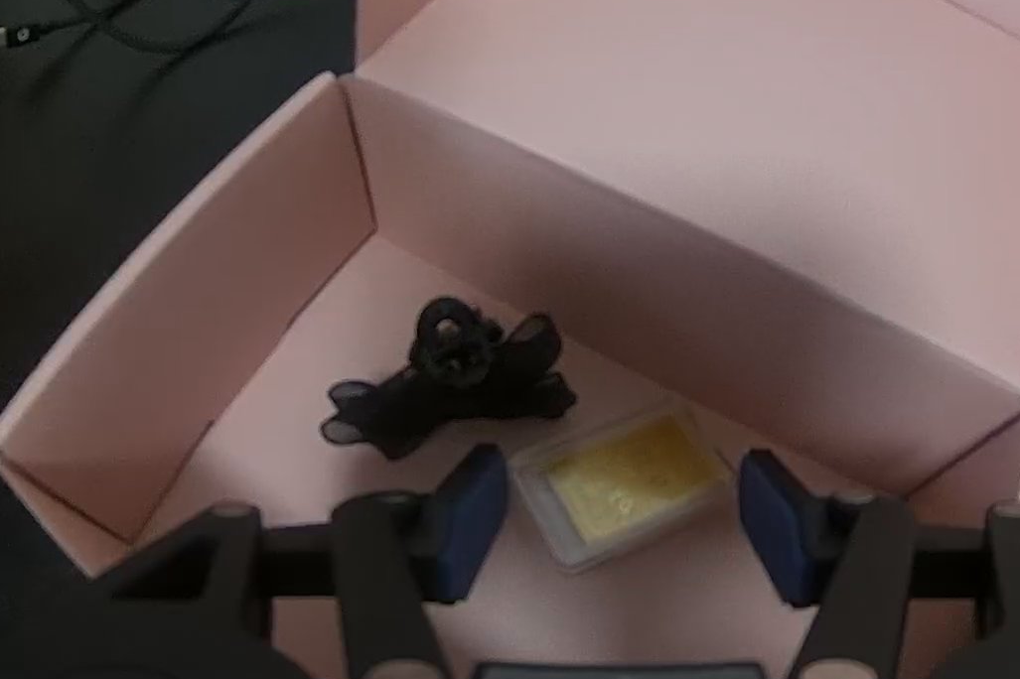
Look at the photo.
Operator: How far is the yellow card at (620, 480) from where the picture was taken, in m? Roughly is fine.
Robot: 0.17 metres
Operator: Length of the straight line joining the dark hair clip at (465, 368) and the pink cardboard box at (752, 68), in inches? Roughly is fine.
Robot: 4 inches
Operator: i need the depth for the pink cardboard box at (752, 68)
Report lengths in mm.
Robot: 165 millimetres
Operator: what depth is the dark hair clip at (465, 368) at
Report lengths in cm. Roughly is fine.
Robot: 16 centimetres
